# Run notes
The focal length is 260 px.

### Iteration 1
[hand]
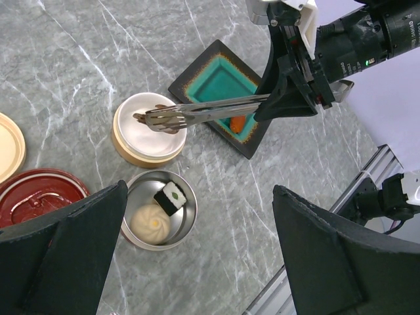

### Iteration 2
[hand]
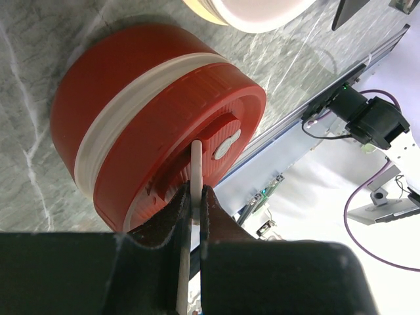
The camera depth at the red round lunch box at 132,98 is 10.7 cm.
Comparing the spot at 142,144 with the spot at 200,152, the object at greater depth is the spot at 200,152.
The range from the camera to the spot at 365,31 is 42.0 cm.
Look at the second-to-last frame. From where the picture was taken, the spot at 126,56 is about 47.8 cm away.
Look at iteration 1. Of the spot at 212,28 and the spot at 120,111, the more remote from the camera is the spot at 212,28.

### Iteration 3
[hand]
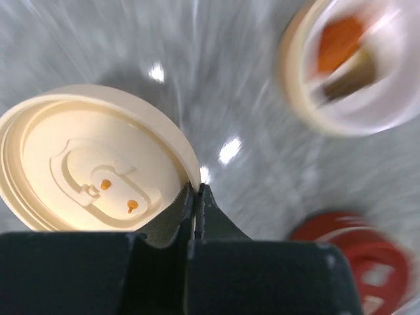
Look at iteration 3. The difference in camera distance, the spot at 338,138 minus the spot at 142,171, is 12.1 cm.
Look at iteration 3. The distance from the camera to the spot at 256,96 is 23.7 cm.
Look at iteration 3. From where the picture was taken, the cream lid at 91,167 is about 14.2 cm away.
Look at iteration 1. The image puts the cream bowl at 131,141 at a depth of 40.3 cm.
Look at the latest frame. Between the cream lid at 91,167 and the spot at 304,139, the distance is 19.9 cm.
